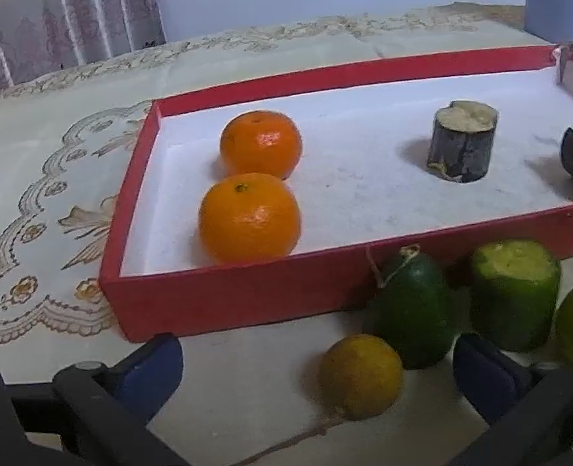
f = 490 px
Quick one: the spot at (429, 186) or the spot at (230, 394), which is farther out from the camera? spot at (429, 186)
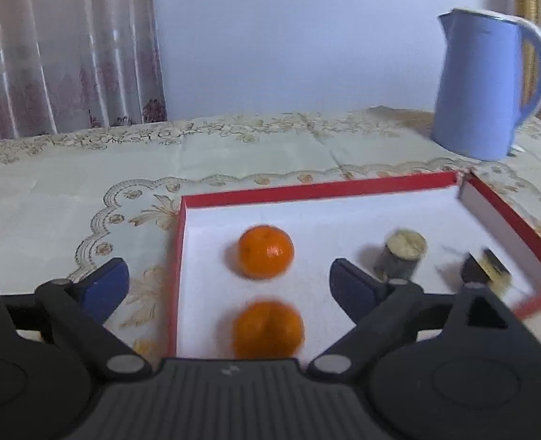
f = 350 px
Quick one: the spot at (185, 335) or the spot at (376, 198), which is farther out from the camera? spot at (376, 198)
